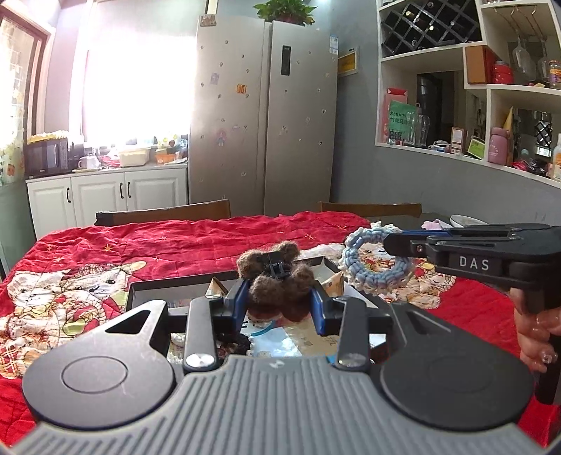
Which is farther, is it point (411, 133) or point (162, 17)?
point (162, 17)

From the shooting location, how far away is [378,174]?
1382 millimetres

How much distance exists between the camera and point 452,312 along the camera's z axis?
13.33 inches

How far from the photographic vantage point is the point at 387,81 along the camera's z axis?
1255 millimetres

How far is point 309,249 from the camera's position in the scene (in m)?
0.56

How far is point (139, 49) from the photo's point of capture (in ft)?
5.41

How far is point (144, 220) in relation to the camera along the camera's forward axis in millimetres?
763

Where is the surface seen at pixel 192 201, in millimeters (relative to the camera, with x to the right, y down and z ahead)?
(-497, -125, 1461)

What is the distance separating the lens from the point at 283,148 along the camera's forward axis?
5.060 ft

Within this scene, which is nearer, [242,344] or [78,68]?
[242,344]

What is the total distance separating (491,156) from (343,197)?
107.0 centimetres

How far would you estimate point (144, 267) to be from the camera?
43.8 cm

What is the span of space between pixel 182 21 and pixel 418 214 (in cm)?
234.0

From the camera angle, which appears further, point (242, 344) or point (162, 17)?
point (162, 17)

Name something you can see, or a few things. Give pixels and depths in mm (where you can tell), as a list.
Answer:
- shallow black box [147,289]: 333 mm
- ring [379,266]
- brown fuzzy hair clip [277,277]: 144 mm

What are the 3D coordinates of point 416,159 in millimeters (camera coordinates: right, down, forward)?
(672, -306, 1112)

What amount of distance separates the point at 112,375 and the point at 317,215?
0.75 m

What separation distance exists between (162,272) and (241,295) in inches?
14.20
